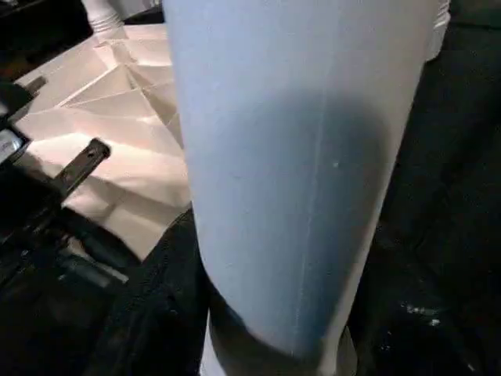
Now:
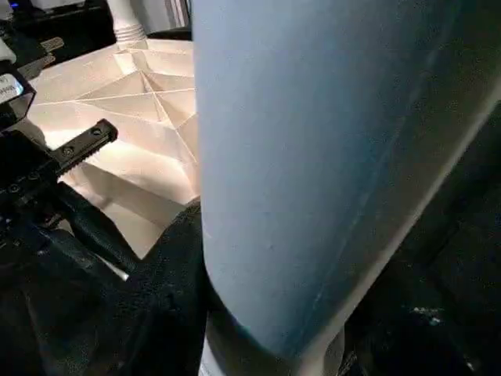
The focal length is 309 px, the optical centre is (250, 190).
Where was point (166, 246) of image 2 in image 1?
on the gripper
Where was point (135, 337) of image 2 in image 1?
on the gripper
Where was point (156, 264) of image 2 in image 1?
on the gripper
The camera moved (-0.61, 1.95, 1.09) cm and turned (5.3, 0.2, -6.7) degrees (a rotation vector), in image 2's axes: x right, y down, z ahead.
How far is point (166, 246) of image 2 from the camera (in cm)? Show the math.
Match in image 1: it moves with the camera, so can't triangulate
Depth by eye ≈ 7.4 cm
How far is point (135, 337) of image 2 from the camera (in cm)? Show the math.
Match in image 1: it moves with the camera, so can't triangulate
Depth by eye ≈ 5.4 cm
